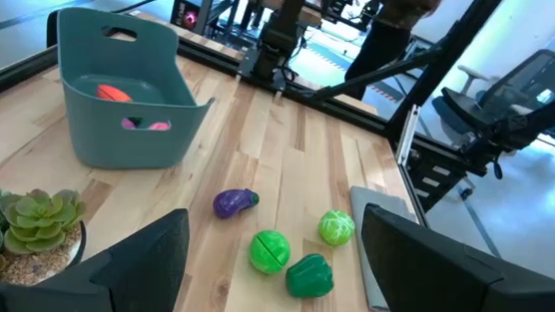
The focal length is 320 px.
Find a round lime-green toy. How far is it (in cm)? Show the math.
Pixel: (271, 245)
Opposite edges: (270, 230), (270, 273)
Size in the image = 273 − 230 = 43 px
True size ≈ 4.9 cm
Depth = focal length × true size / size in the image = 320 × 4.9 / 43 = 36.5 cm
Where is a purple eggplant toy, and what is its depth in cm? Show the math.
Pixel: (237, 199)
Opposite edges: (229, 189), (240, 211)
Size in the image = √((240 − 229)² + (211 − 189)²) = 25 px
True size ≈ 3.2 cm
Depth = focal length × true size / size in the image = 320 × 3.2 / 25 = 41.0 cm
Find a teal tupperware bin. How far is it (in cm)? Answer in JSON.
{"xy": [133, 66], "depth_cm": 59.8}
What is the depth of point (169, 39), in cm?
57.3
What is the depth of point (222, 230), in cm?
42.4
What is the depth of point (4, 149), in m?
0.403
